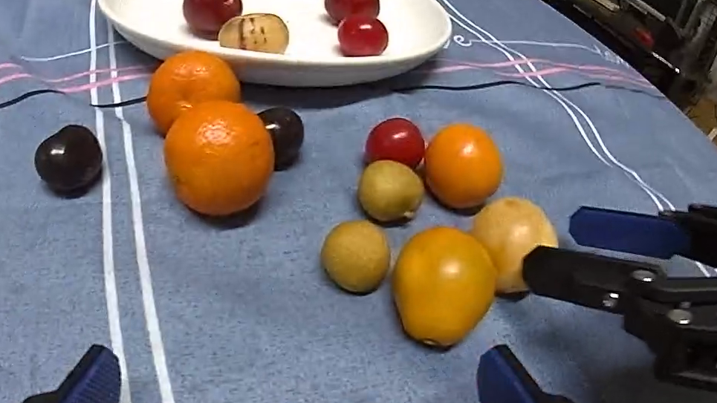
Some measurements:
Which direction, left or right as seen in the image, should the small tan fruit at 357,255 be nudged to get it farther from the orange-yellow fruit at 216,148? Right.
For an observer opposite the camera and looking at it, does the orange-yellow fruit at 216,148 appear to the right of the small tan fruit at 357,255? Yes.
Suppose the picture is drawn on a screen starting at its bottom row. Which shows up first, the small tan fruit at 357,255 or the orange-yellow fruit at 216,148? The small tan fruit.
